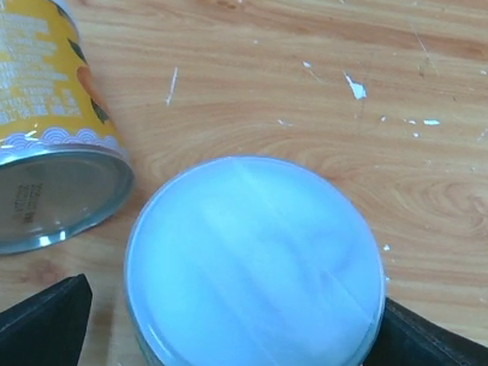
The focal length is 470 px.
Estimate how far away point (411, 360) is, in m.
0.105
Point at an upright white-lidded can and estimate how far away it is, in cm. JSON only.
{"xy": [255, 275], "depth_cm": 11.8}
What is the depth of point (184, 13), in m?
0.238
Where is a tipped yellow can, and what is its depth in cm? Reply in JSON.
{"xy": [13, 114], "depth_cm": 12.9}
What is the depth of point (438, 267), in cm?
20.8
